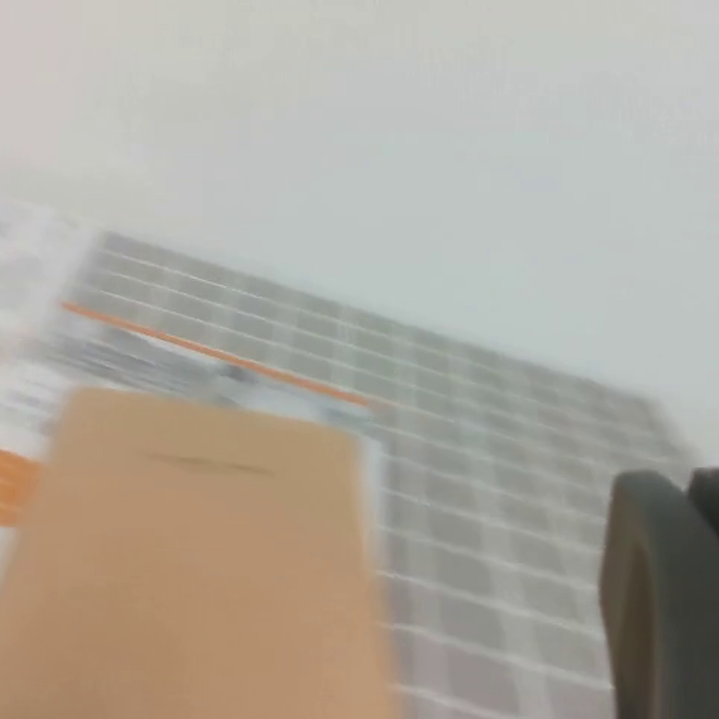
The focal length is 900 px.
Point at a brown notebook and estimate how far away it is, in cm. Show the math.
Pixel: (181, 554)
Opposite edges: (9, 554), (378, 554)
Size in pixels = 378 - 9 = 369 px
Physical size ≈ 13.9 cm
Depth = focal length · physical size / size in pixels = 900 · 13.9 / 369 = 33.9 cm
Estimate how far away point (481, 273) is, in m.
0.707
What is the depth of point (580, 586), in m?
0.478
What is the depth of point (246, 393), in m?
0.484
